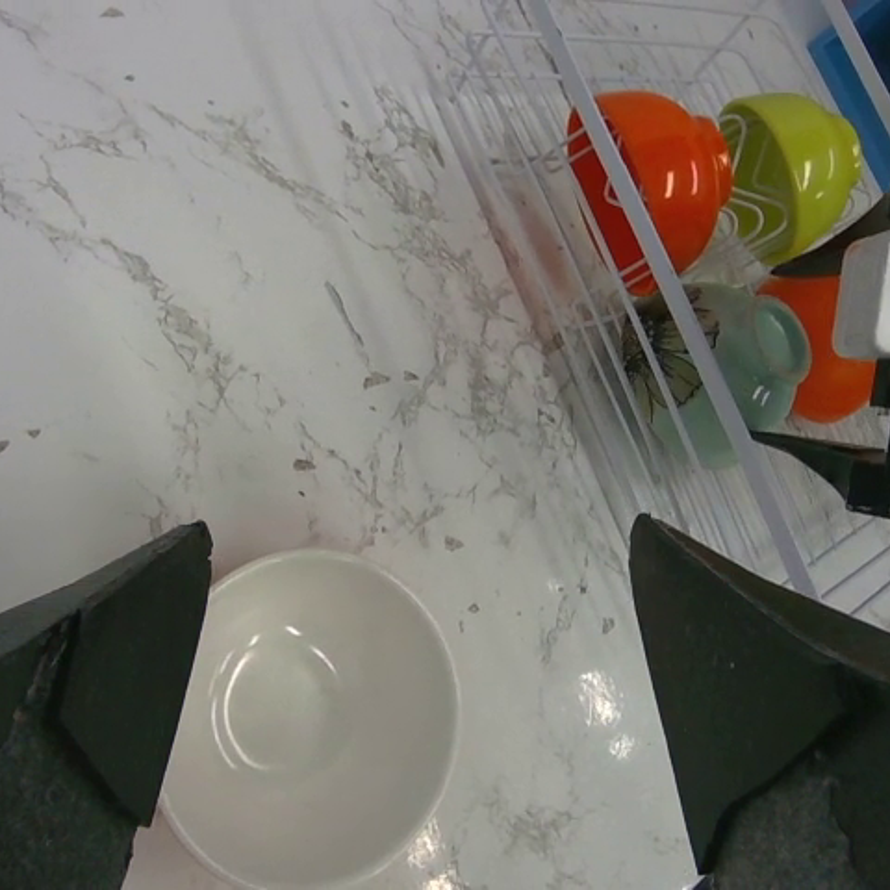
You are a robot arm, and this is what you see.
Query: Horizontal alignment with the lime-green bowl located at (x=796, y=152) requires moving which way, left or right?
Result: right
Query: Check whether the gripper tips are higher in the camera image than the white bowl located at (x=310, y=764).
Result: yes
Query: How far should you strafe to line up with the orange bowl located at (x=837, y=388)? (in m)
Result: 0.279 to the right
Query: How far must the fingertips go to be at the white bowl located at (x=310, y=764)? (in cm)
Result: 19.8
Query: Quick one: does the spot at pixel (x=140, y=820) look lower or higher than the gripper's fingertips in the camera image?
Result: lower
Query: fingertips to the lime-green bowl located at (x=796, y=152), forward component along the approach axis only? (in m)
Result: 0.327
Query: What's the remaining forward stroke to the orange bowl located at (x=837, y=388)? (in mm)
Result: 258
